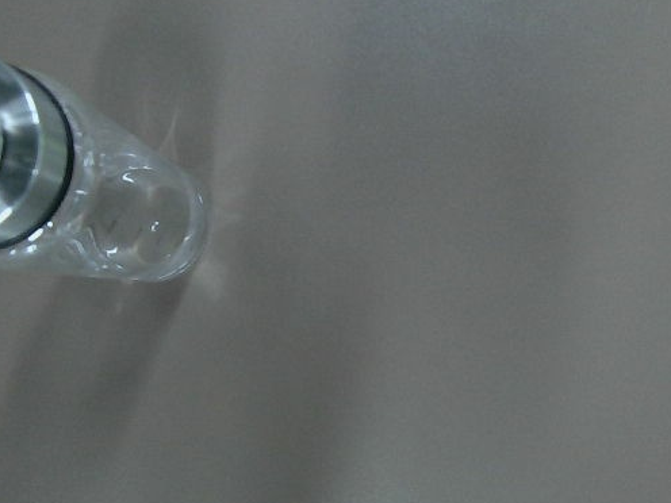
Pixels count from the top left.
The vector from the surface at (49, 152) to the surface at (375, 203) has a length of 18.4 cm.
From the camera's viewpoint, the farther of the surface at (37, 287) and the surface at (49, 152) is the surface at (37, 287).
The camera is separated from the surface at (76, 500) by 32.0 cm.
Relative to the camera, the surface at (307, 58) sits at a depth of 32.8 cm.
Between the surface at (652, 353) and the surface at (586, 415), the distance is 4.7 cm.
The estimated depth of the surface at (652, 353) from the camera is 31.7 cm.
